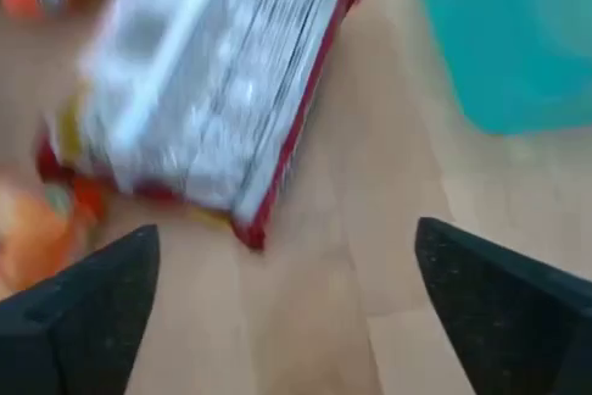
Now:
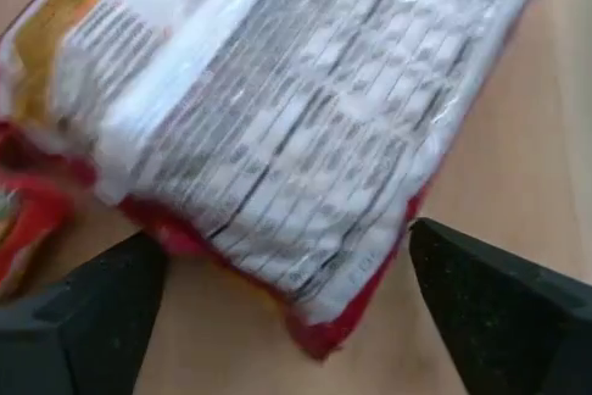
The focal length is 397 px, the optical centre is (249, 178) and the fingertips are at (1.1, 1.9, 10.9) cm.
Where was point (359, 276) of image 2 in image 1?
[261, 189]
